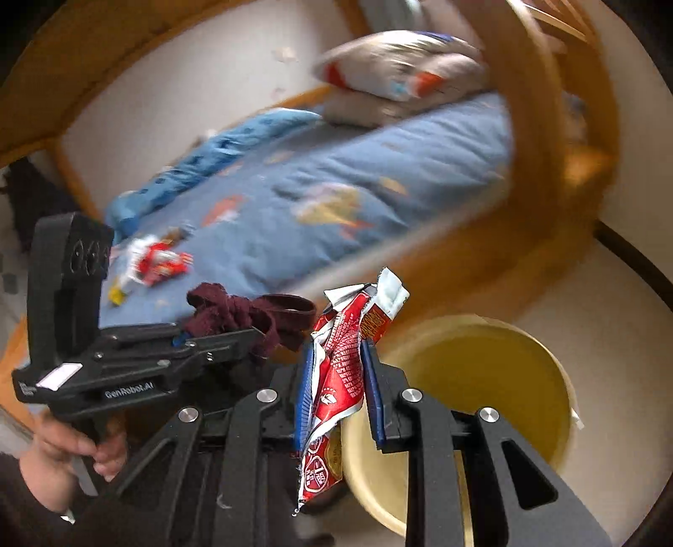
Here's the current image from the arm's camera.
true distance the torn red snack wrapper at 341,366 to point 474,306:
38.3 centimeters
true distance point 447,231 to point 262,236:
27.8 centimeters
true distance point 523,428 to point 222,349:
44.3 centimeters
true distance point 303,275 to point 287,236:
6.8 centimeters
